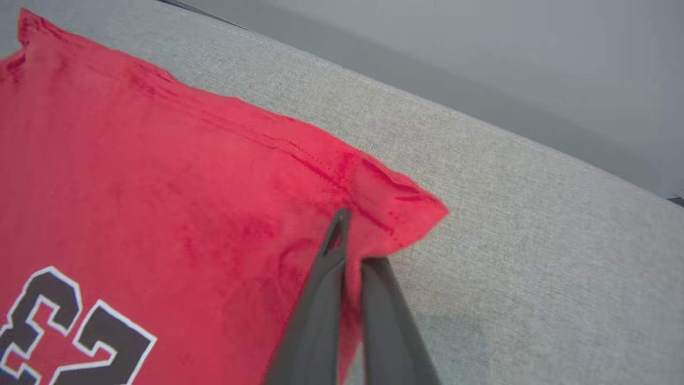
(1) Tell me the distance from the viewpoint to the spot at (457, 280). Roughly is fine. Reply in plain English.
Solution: About 16 cm.
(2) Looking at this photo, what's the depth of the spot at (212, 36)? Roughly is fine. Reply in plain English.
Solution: Maybe 20 cm.
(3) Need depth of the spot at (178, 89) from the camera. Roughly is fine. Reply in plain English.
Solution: The depth is 18 cm.
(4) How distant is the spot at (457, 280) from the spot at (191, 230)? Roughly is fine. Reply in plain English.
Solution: About 16 cm apart.
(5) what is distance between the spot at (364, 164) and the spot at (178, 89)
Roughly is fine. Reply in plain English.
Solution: About 14 cm apart.
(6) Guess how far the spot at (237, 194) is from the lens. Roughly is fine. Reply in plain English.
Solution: Close to 16 cm.
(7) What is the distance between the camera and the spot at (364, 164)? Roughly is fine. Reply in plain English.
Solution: 16 cm.
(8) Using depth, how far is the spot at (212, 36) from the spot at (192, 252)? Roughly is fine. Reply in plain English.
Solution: Around 16 cm, point to point.
